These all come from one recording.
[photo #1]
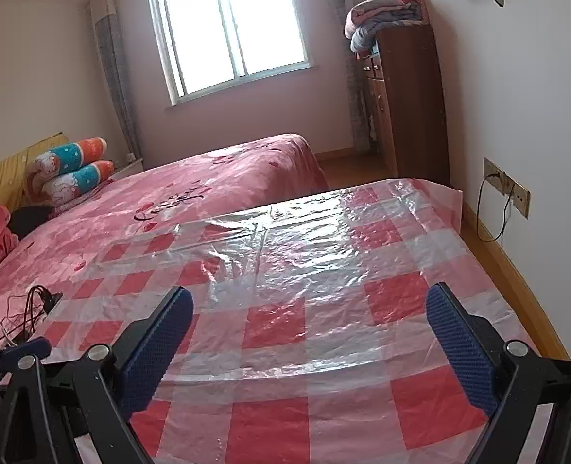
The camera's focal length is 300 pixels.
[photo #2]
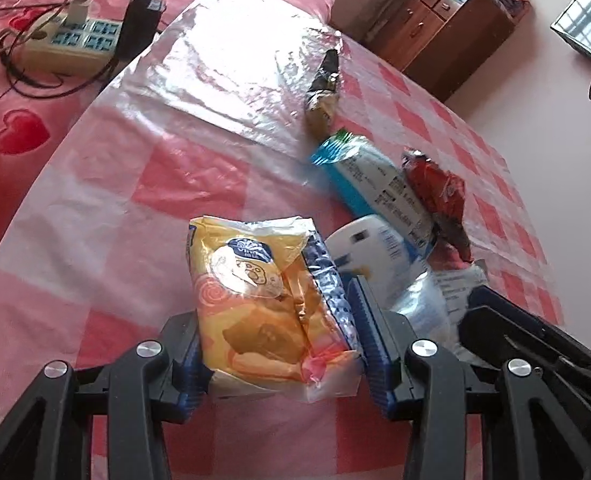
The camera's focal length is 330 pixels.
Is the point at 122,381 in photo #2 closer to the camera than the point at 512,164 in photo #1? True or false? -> true
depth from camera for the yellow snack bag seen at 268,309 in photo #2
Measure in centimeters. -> about 9.8 centimetres
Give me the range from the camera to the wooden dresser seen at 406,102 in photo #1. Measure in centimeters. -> about 132.9 centimetres
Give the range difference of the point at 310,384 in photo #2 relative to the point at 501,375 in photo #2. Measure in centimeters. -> about 2.2 centimetres
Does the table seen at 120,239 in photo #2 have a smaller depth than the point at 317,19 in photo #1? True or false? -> true
